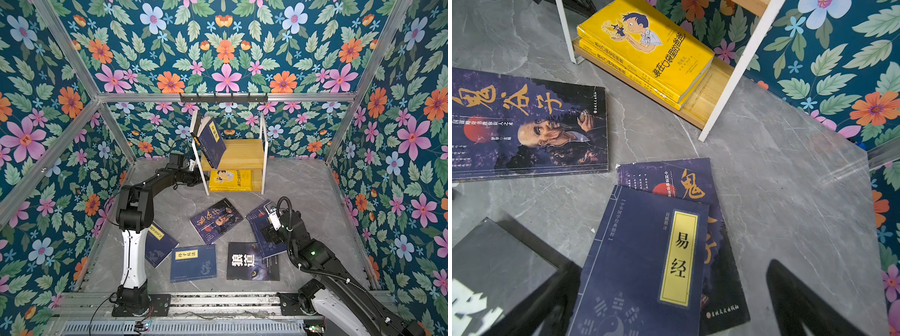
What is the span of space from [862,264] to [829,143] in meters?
0.249

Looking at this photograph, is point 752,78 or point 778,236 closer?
point 778,236

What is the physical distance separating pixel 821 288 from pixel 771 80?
444mm

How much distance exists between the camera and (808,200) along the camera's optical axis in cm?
36.7

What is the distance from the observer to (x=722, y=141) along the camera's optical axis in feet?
1.228

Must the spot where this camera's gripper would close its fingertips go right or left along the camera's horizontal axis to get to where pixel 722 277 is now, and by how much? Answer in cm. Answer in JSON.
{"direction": "right", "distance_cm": 6.1}

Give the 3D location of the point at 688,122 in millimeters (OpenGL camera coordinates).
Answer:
(25, 85, -371)

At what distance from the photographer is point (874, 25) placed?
0.362 m

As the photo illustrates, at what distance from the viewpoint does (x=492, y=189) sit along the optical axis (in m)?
0.234

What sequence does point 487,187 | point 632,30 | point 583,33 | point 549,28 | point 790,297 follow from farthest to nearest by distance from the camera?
1. point 549,28
2. point 632,30
3. point 583,33
4. point 487,187
5. point 790,297

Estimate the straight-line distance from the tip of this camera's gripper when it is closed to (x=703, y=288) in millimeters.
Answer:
166

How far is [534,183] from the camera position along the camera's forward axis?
0.819 ft

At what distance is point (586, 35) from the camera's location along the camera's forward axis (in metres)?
0.310

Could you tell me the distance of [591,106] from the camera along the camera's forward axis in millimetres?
302

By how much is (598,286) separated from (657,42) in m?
0.368

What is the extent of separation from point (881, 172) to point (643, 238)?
24.82 inches

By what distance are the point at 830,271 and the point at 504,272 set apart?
44.5 centimetres

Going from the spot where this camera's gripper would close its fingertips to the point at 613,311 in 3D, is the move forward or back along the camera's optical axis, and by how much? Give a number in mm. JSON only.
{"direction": "forward", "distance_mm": 94}

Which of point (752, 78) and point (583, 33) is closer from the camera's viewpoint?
point (583, 33)

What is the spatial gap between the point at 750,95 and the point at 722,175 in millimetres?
236

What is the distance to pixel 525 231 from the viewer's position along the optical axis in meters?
0.225

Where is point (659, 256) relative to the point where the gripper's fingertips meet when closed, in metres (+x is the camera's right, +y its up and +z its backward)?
(-0.015, -0.047, -0.125)

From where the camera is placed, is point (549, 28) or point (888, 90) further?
point (888, 90)

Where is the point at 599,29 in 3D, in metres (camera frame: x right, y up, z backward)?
(-0.133, 0.227, -0.320)

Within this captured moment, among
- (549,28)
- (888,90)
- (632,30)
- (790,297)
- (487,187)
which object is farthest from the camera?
(888,90)

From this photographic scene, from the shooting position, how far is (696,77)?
0.336 metres

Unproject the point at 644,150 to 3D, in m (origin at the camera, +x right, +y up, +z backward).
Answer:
(-0.053, 0.028, -0.318)
